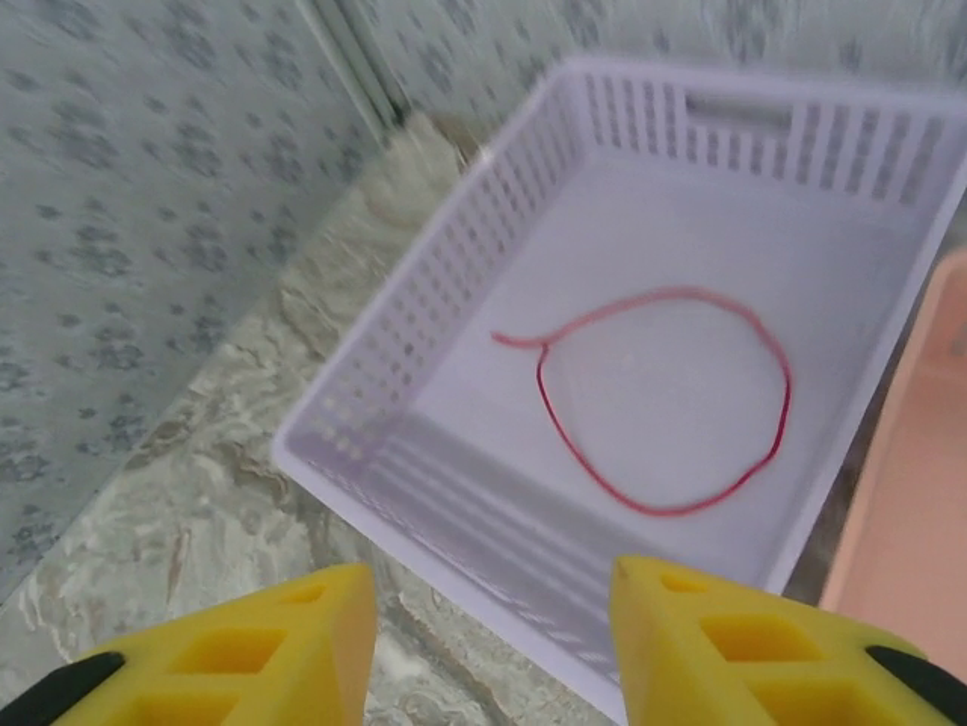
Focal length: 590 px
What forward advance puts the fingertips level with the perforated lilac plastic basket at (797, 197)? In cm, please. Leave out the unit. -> 32.5
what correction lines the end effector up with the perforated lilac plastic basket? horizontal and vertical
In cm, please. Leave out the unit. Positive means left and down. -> -20.5, -0.7
